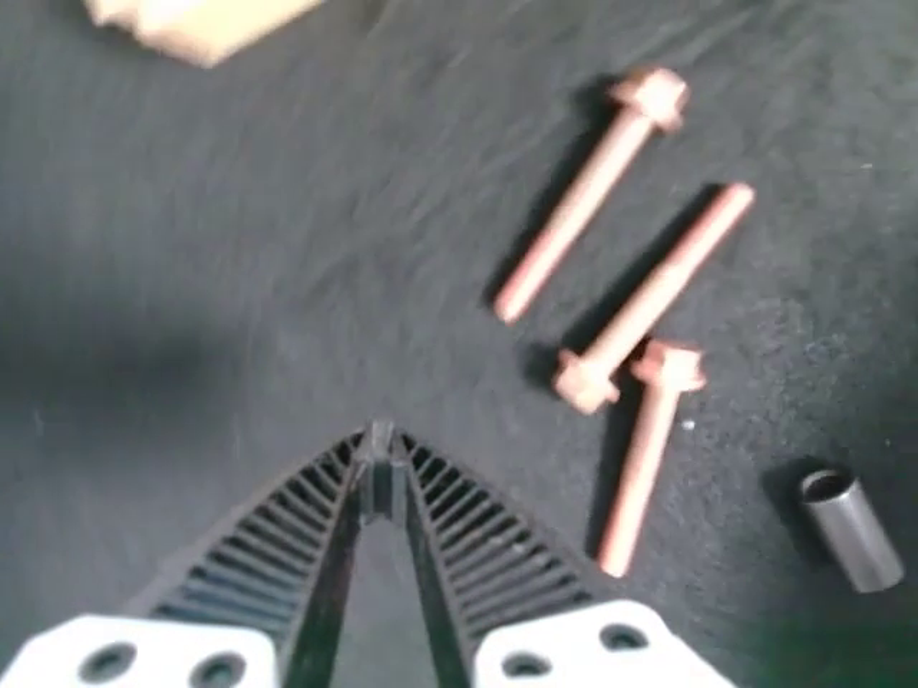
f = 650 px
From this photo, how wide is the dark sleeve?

0.7 inches

